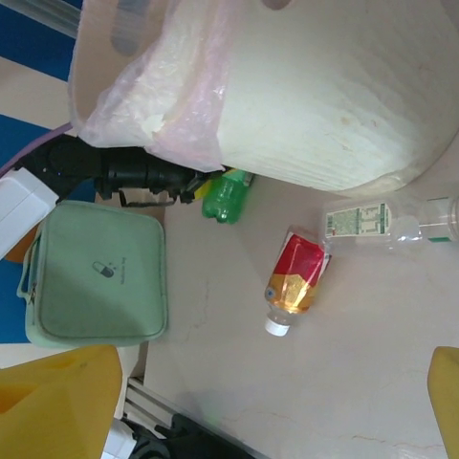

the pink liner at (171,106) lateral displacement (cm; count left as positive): 6
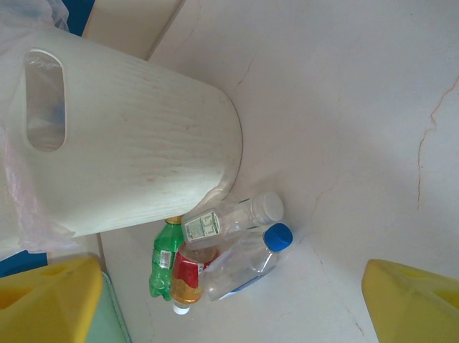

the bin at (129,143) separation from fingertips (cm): 23
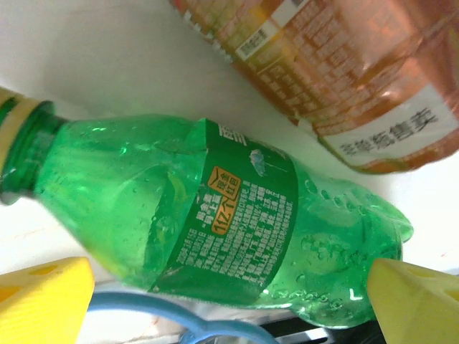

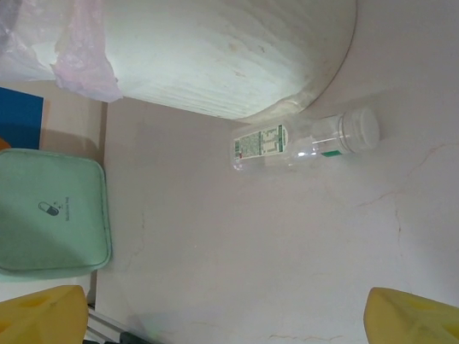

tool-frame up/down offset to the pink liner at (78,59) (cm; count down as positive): -5
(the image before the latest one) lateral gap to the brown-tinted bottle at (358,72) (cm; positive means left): -3
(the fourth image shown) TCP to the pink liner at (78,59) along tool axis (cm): 15
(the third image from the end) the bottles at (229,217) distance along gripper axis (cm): 23
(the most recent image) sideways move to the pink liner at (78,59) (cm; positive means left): 9
